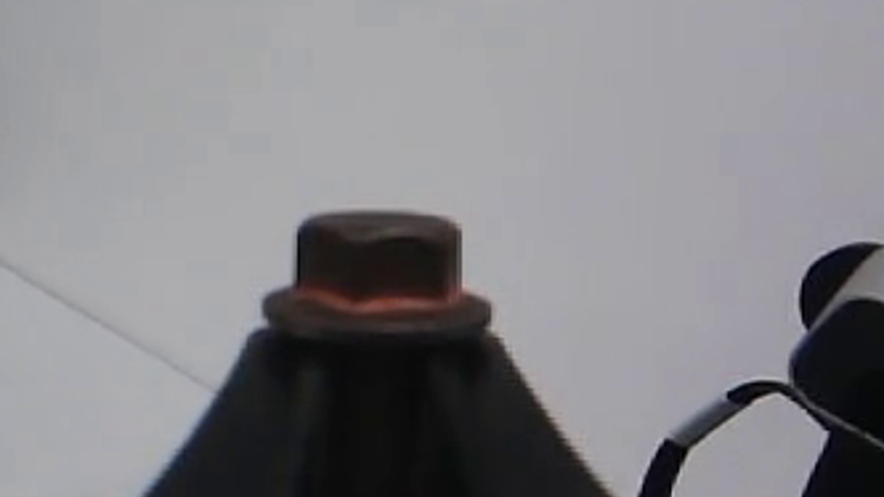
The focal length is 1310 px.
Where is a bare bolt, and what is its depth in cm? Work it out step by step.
Position in the image: (375, 264)
Edges: (298, 263), (457, 263)
Span in the image = 457 − 298 = 159 px
Actual span ≈ 1.4 cm
Distance from the camera = focal length × actual span ÷ span in the image = 1310 × 1.4 ÷ 159 = 11.5 cm
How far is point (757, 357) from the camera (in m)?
0.654
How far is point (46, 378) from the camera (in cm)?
73.1
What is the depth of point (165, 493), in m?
0.086
